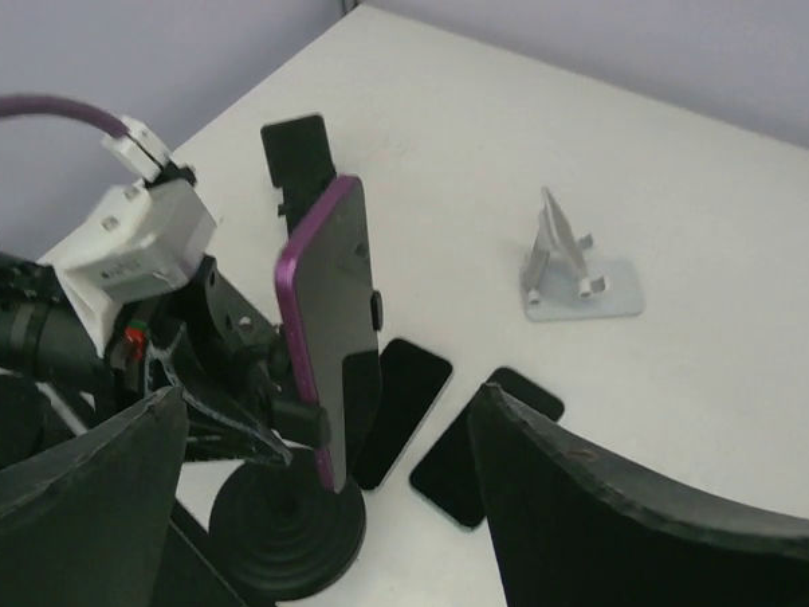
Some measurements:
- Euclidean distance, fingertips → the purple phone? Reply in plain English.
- The straight-line distance between the gripper tips and the purple phone is 8.1 centimetres.
